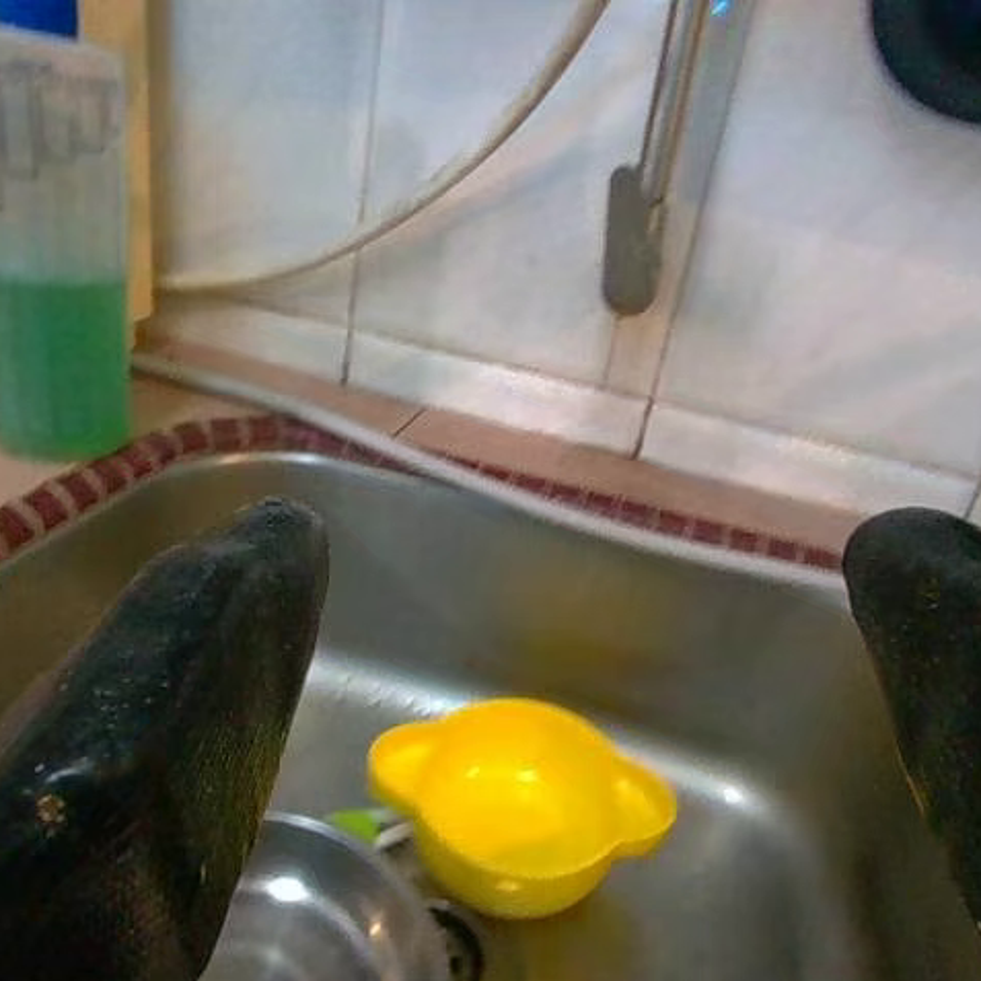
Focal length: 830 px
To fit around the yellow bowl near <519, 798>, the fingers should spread 10.9 centimeters.
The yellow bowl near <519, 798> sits 40.2 centimeters from the camera.
